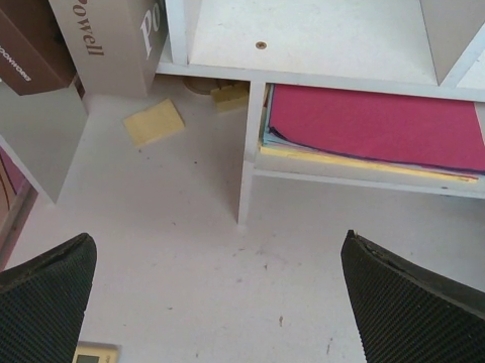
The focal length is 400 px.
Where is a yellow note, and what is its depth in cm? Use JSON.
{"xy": [154, 124], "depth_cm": 56.3}
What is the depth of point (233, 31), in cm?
29.7
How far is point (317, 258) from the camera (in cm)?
46.7
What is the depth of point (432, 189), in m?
0.37
